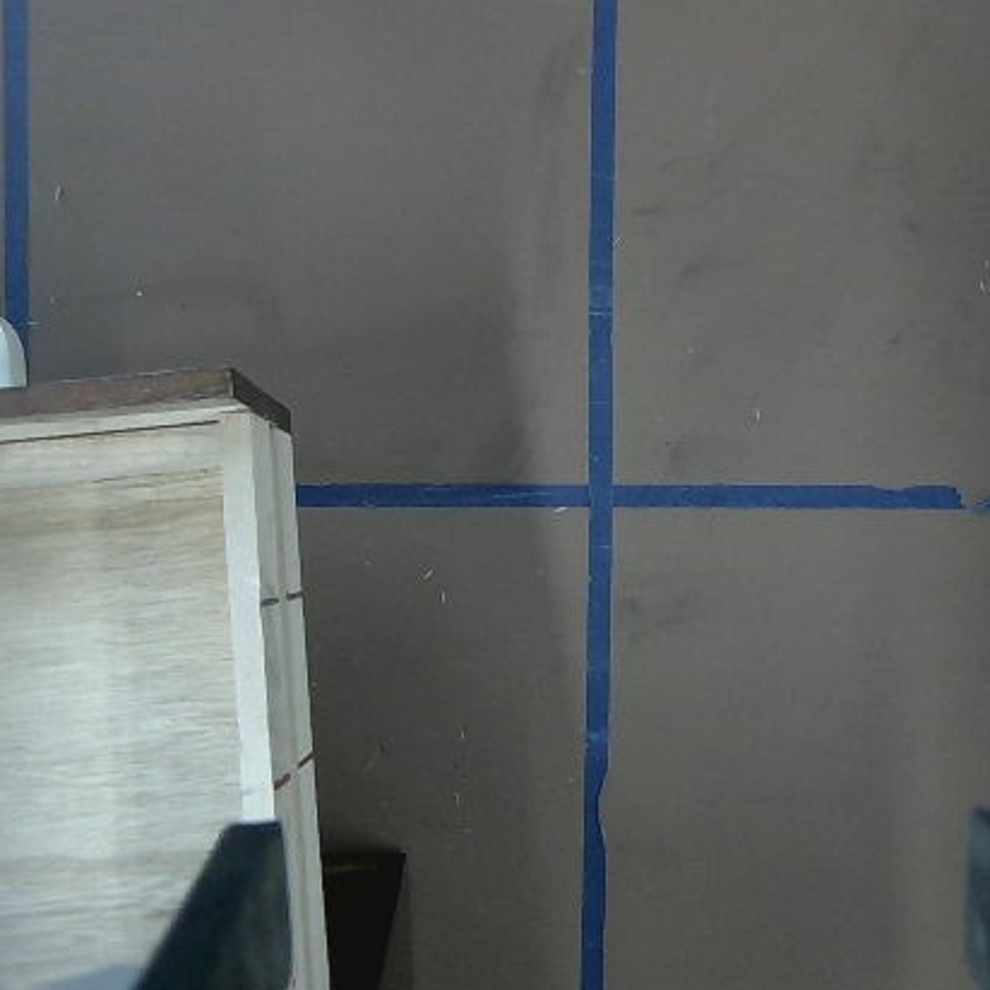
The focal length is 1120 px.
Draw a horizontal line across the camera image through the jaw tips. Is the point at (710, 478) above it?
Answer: yep
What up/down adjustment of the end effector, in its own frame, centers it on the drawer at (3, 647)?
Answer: down by 0.035 m
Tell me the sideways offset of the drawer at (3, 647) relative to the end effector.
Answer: left by 0.186 m
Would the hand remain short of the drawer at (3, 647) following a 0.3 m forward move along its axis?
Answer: nope
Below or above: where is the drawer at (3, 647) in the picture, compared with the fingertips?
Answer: above
